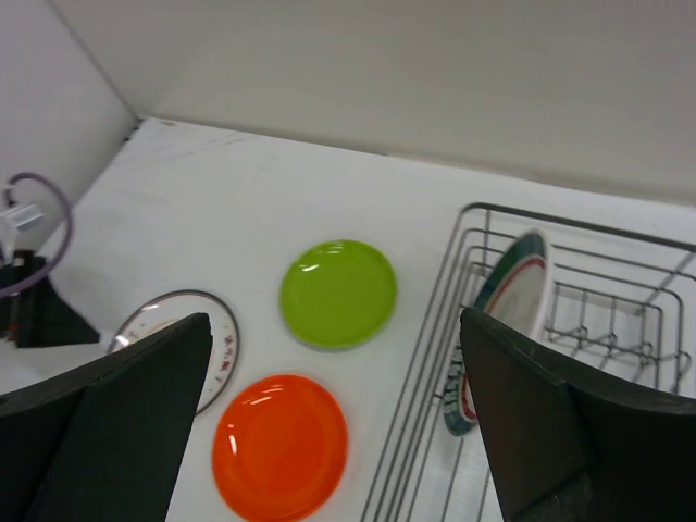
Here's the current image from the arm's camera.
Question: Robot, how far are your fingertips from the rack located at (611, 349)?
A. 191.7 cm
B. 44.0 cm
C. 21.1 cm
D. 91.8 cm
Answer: B

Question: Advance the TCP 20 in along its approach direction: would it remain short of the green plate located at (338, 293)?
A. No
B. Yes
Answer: A

